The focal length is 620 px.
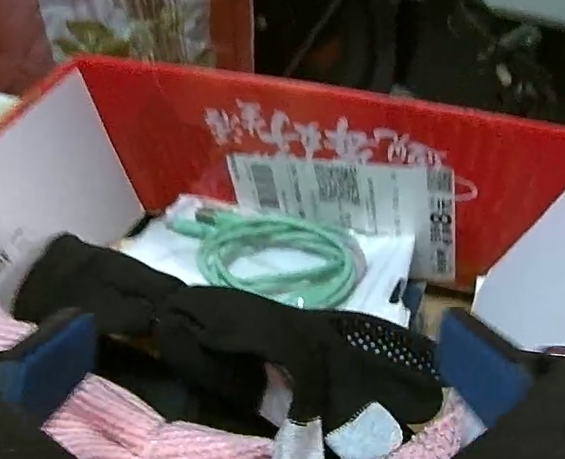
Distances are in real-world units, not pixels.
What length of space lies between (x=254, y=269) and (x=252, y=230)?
1.00 inches

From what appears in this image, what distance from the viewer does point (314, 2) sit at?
1.058 m

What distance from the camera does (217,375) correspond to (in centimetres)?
24.1

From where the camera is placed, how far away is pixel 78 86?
360 millimetres

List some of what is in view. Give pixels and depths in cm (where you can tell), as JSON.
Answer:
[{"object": "black glove", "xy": [229, 330], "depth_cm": 23.5}, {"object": "pink towel", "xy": [170, 446], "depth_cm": 22.6}, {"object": "green cable", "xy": [287, 254]}]

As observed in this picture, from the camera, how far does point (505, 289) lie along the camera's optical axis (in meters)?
0.300

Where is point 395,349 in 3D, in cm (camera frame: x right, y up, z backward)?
(4.3, -4.7, -23.6)

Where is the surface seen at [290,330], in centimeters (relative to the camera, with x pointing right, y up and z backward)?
(0.3, -3.7, -23.0)

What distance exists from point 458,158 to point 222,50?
31.40 inches

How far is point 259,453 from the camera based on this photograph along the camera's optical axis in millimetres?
221

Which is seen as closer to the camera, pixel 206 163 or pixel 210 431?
pixel 210 431

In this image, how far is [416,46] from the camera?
1.062 metres

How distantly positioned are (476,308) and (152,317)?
17.3 cm

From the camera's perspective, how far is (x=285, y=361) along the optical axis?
0.220 meters

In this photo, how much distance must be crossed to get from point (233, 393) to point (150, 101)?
0.189 metres

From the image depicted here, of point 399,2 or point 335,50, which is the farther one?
point 335,50

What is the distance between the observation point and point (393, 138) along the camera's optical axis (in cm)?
30.6

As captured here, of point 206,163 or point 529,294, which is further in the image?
point 206,163
